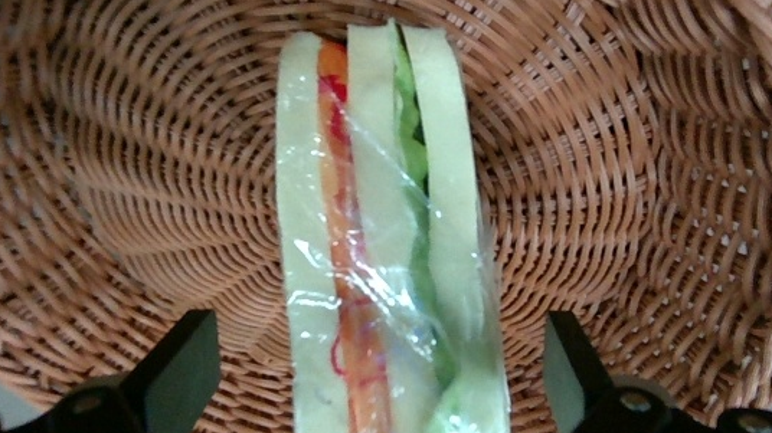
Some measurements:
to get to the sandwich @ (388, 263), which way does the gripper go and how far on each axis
3 mm right, 27 mm up, 25 mm back

